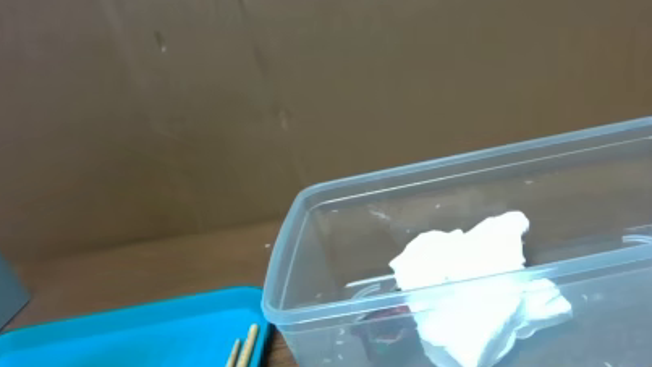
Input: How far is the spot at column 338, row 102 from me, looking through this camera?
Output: 603mm
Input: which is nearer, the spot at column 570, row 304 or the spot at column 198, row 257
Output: the spot at column 570, row 304
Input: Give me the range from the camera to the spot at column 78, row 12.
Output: 604mm
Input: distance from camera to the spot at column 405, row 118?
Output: 598mm
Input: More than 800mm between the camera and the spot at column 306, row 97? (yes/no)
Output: no
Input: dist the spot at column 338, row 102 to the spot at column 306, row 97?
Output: 37mm
